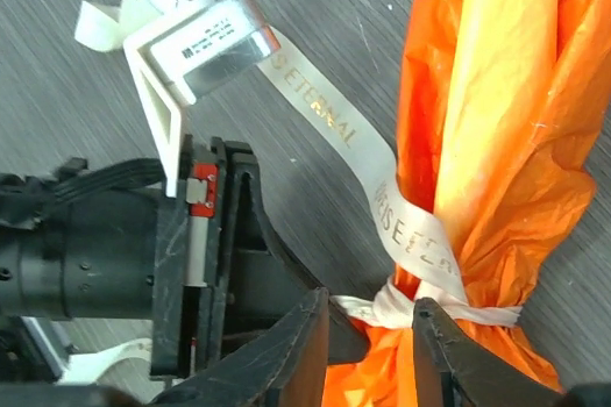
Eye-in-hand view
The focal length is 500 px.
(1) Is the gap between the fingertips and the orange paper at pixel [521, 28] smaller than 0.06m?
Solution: No
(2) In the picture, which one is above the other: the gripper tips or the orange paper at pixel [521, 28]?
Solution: The orange paper at pixel [521, 28]
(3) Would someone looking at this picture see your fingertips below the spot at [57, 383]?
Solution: No
